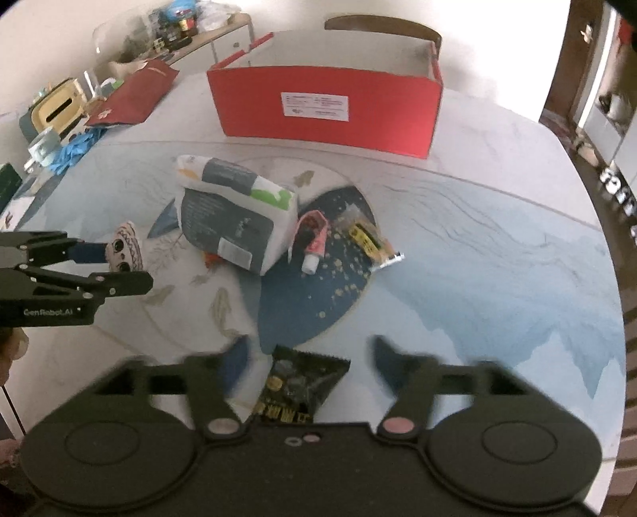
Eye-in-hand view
the yellow packet seen at column 368, row 238 to the pink tube seen at column 319, row 242 dist: 0.041 meters
the black-and-gold snack packet seen at column 302, row 390 to the surface at column 267, row 181 dist: 0.144 meters
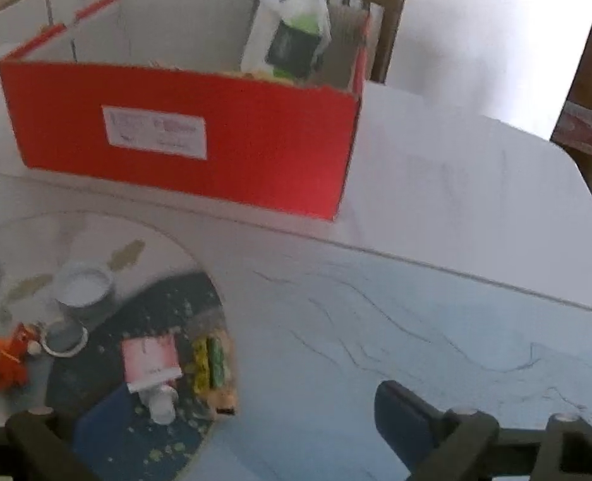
the open red box seen at column 189, row 130 to the surface at column 286, row 311 dist: 0.140 meters
the white pack seen at column 290, row 30 to the pink packet seen at column 151, row 362 dist: 0.307 meters
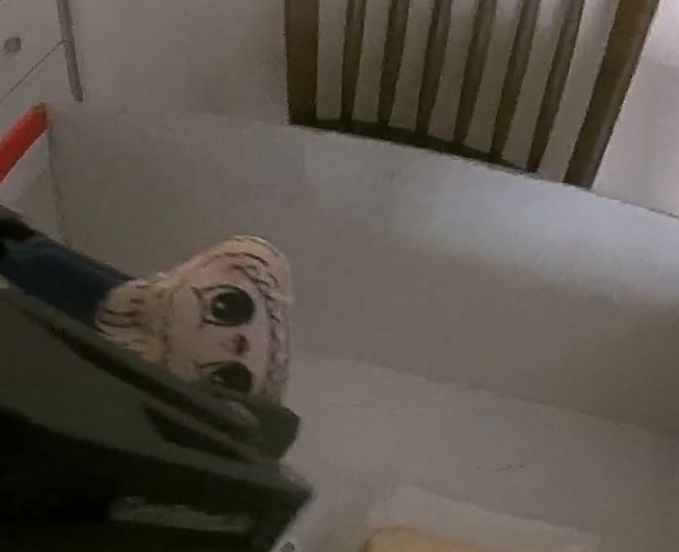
the surface at column 618, row 307 to the surface at column 306, row 5 dist: 0.784 meters
the surface at column 542, row 111 to the surface at column 565, row 198 dist: 0.766 meters
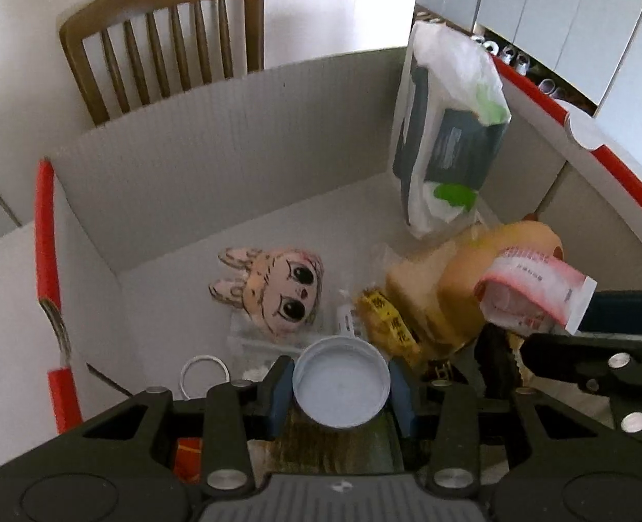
the surface at column 316, row 4 to the round pale-blue lid seen at column 341, row 383 dist: 0.997 meters
the white plastic bag seen at column 448, row 145 to the yellow packet seen at column 389, row 323 dist: 0.098 meters
